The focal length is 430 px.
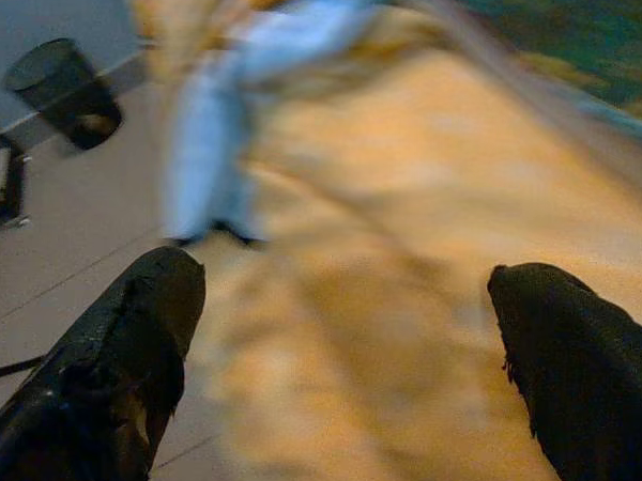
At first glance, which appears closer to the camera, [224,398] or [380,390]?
[380,390]

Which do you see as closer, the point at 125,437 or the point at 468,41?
the point at 125,437

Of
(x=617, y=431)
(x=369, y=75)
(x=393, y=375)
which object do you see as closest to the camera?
(x=617, y=431)

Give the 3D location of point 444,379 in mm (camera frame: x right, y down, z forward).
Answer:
(34, 39, 123)

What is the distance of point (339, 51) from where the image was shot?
177mm

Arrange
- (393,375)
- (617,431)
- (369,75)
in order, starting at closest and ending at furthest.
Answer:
(617,431), (393,375), (369,75)

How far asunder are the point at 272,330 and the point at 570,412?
5.29 inches

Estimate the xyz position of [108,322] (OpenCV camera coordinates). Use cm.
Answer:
(-3.3, 1.3, 6.8)

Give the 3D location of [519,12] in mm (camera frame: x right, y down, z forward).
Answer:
(73, -84, 161)

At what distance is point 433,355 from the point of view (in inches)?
4.99

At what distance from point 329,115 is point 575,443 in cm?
13.9

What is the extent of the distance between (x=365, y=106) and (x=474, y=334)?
3.78 inches

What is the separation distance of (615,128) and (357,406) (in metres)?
0.118

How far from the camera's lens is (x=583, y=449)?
0.071 m

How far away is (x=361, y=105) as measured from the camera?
173 millimetres

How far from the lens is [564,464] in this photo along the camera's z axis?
0.076 m

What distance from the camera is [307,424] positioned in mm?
172

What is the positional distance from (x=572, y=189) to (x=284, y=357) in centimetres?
12.4

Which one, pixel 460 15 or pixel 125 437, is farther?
pixel 460 15

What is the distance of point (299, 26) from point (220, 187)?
0.076 m

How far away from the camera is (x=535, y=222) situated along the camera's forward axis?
4.90 inches

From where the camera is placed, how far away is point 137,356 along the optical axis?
0.224ft

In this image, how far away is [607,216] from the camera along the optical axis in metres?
0.118
